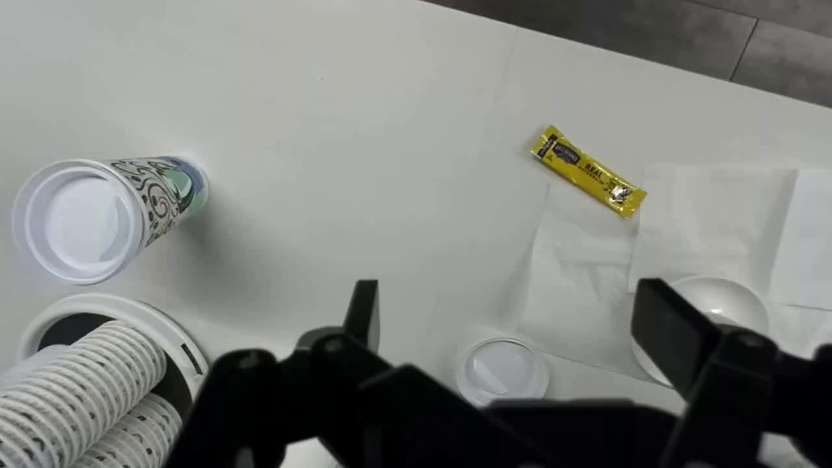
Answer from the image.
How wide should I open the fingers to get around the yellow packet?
2.6 centimetres or so.
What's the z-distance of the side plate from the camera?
The camera is 42.7 centimetres from the side plate.
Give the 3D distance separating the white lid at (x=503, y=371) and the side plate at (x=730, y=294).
22.2 centimetres
